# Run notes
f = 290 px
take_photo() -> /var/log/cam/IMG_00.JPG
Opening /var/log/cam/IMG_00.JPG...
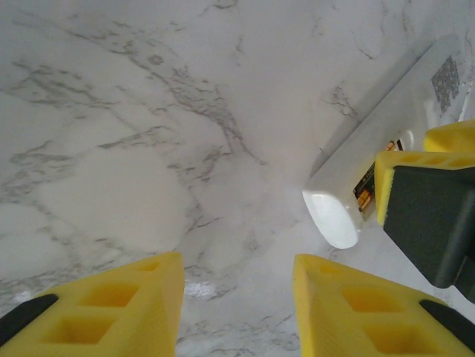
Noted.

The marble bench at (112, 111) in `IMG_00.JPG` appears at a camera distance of one hundred eleven millimetres.
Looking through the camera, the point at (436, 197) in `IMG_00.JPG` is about one hundred fourteen millimetres away.
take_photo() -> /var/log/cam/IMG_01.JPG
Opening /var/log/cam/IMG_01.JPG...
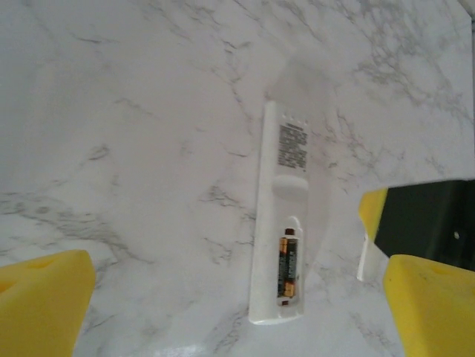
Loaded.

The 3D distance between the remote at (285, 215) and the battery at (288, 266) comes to forty millimetres.
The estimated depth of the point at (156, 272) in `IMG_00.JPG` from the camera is seventy-six millimetres.
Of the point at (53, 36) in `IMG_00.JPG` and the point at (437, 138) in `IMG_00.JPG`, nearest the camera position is the point at (53, 36) in `IMG_00.JPG`.
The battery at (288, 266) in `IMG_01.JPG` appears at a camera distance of two hundred thirty-three millimetres.
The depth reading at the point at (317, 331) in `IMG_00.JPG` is sixty-nine millimetres.
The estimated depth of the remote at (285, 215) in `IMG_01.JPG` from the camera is two hundred thirty-six millimetres.
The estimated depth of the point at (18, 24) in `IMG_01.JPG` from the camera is one hundred sixty-one millimetres.
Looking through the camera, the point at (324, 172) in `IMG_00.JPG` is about one hundred sixty-seven millimetres away.
